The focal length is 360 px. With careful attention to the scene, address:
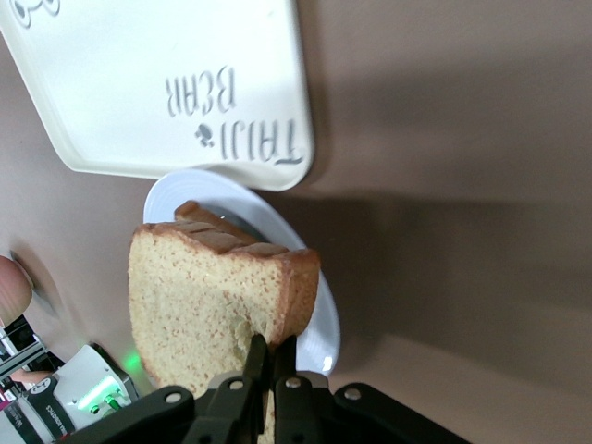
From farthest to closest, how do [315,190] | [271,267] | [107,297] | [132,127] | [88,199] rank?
1. [107,297]
2. [88,199]
3. [132,127]
4. [315,190]
5. [271,267]

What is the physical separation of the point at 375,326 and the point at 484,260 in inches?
4.11

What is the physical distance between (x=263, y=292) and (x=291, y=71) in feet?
0.462

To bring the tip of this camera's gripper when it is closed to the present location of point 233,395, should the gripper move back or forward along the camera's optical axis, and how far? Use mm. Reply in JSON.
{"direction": "back", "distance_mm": 54}

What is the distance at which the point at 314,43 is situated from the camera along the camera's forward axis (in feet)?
0.681

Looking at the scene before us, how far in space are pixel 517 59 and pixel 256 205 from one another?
6.57 inches

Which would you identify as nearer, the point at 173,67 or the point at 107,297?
the point at 173,67

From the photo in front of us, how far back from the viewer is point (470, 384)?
0.249m

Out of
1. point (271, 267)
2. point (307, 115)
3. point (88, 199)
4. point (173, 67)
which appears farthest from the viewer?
point (88, 199)

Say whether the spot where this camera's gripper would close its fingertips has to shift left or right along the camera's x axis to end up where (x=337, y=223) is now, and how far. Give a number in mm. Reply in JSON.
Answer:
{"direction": "right", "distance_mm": 39}

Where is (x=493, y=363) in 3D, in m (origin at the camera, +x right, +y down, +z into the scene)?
(0.127, 0.091, 0.231)

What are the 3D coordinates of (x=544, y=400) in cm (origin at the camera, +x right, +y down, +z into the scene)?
(15.4, 11.1, 22.2)

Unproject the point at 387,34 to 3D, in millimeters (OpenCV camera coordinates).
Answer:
(46, -98, 184)

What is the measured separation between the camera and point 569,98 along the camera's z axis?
0.153 meters

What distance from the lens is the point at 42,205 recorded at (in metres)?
0.596

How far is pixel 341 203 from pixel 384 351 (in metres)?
0.127

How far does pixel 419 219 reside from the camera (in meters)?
0.218

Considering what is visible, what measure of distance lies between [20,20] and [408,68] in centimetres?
41.9

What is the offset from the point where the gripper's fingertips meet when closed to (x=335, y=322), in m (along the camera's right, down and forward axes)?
(0.037, 0.010, 0.087)

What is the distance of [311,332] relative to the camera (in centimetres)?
27.7

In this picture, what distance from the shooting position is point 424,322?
0.818 feet

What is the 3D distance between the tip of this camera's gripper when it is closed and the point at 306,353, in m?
0.137

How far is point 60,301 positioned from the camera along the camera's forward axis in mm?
814

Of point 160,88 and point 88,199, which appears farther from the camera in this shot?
point 88,199

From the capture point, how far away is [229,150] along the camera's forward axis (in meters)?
0.283

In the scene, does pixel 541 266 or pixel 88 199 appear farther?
pixel 88 199

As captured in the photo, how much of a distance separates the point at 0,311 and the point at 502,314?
1.001m
